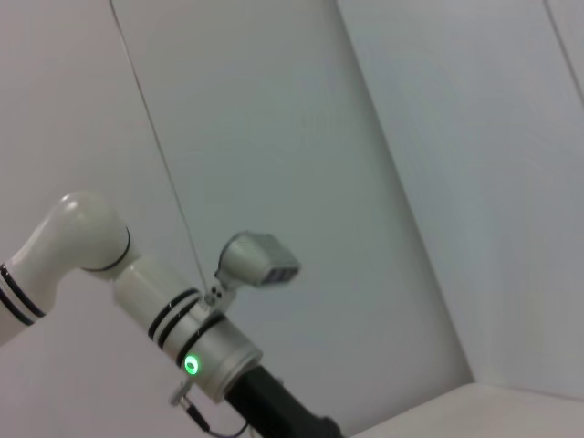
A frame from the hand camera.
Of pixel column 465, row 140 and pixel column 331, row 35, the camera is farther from pixel column 331, row 35.
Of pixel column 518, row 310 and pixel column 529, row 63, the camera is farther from pixel column 518, row 310.
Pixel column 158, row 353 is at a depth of 0.763 metres.
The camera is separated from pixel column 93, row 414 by 0.729 metres.
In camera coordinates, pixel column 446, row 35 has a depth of 0.694 metres.
